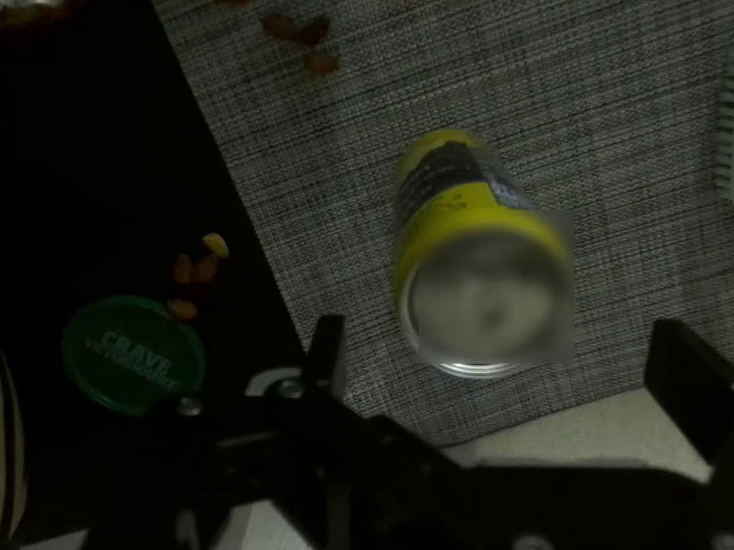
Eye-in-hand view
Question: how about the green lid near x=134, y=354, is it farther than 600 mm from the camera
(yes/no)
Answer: no

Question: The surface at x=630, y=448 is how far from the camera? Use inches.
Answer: 12.9 in

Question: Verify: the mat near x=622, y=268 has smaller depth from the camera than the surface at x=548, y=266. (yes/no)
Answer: no

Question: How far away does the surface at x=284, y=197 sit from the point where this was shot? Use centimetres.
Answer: 31.5 cm

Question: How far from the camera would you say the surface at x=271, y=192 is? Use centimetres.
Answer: 31.4 cm

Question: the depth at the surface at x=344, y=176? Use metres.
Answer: 0.309 m

